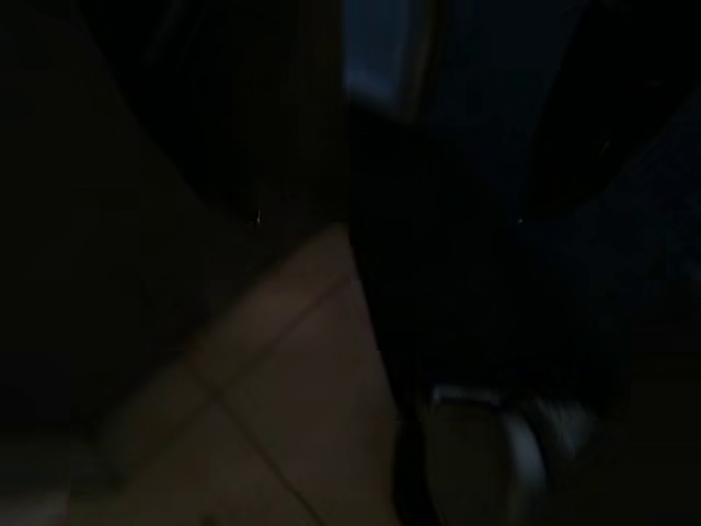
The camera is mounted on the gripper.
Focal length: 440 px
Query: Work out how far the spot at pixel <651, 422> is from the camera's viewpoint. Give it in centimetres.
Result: 8.2 cm or so.
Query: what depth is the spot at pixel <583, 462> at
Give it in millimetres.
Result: 93 mm from the camera.
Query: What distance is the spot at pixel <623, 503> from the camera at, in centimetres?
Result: The camera is 8.3 cm from the spot at pixel <623, 503>.
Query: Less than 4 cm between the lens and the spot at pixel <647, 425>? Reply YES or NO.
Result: NO.
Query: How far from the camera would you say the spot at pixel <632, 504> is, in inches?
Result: Its depth is about 3.2 in.
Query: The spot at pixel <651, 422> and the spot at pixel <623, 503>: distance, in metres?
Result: Looks like 0.017 m.
